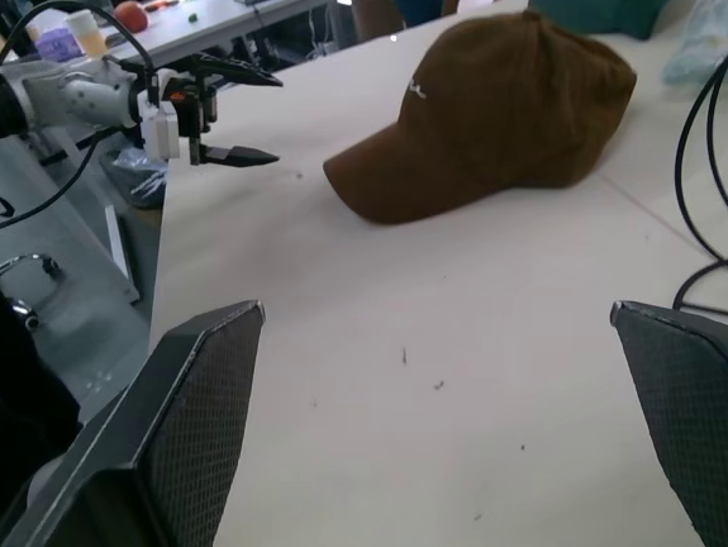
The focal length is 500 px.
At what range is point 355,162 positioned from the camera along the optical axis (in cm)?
45.7

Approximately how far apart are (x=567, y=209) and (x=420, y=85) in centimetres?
16.0

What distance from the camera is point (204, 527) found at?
7.1cm

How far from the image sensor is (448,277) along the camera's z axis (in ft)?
1.239

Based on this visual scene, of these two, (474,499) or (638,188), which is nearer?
(474,499)

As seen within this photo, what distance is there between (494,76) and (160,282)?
33.8cm

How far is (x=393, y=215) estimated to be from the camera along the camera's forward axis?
17.38 inches

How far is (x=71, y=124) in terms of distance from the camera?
1.543ft

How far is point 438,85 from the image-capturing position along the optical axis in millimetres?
411

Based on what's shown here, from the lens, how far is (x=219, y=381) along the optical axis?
0.078 metres

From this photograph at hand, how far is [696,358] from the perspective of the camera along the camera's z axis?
0.247 ft

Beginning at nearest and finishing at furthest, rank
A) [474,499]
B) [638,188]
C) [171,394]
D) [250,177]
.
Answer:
[171,394], [474,499], [638,188], [250,177]

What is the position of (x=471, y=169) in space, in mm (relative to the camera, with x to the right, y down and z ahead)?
(92, -89, 427)

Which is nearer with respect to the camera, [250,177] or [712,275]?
[712,275]

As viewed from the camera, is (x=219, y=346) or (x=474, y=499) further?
(x=474, y=499)

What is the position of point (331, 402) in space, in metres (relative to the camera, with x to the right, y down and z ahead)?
(-0.021, 0.081, 0.314)

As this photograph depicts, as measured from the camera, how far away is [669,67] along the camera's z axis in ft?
1.574

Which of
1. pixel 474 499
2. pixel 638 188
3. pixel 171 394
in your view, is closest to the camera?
pixel 171 394

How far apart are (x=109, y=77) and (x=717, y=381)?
20.27 inches

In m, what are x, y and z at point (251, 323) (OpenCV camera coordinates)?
(-0.021, 0.009, 0.094)

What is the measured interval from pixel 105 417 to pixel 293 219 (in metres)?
0.426

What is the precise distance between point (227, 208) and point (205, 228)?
0.033 metres
